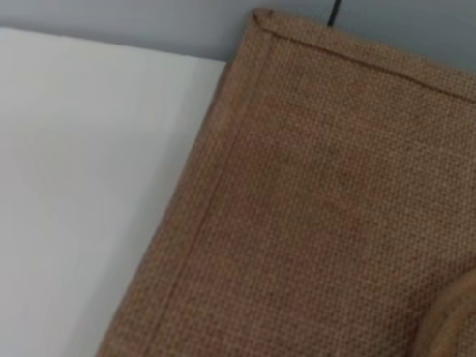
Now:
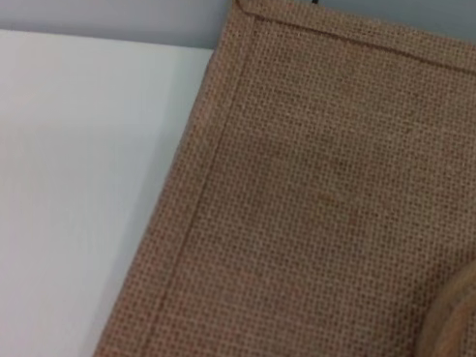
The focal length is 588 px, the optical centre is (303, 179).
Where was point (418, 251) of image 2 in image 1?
[414, 260]
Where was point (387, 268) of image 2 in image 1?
[385, 274]
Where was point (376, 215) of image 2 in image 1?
[376, 224]
